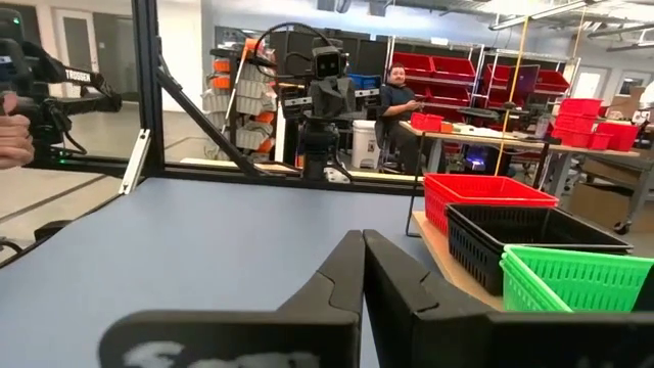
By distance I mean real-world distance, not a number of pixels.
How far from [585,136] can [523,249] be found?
2796mm

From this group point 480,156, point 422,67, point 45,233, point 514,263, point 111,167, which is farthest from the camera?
point 422,67

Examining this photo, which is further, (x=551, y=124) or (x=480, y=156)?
(x=480, y=156)

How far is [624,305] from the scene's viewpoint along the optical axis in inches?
10.76

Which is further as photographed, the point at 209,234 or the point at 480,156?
the point at 480,156

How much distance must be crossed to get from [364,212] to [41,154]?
692mm

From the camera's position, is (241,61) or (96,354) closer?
(96,354)

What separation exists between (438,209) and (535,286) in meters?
0.23

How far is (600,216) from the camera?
2851 mm

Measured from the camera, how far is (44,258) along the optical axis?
0.40m

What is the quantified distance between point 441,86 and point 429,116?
172.1cm

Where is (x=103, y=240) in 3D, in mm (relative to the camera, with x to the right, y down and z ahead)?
(-306, 74, 446)

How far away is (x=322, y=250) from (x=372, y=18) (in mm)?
4767

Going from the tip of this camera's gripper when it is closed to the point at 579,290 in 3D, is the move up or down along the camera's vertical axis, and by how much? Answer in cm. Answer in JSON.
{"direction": "down", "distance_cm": 6.8}

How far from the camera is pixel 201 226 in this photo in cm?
51.3

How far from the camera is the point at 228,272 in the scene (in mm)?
406

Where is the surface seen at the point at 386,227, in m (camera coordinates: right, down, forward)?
(0.101, 0.072, 0.574)

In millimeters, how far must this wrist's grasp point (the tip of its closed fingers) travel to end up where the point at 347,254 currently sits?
25

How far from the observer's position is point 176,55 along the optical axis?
4524 millimetres

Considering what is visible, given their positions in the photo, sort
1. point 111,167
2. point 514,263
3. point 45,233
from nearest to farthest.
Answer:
1. point 514,263
2. point 45,233
3. point 111,167

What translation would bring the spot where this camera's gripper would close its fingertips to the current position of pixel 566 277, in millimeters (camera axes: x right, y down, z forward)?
(187, 57, 162)

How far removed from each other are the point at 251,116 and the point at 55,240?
2.36 metres

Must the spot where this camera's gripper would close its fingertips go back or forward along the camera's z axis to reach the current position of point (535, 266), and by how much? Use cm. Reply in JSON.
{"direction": "forward", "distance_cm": 16.5}

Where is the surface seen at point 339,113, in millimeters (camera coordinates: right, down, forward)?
(19, -123, 567)

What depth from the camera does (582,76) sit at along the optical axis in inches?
163.71

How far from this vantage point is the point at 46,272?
36.9 centimetres

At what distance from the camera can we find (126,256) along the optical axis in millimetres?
417
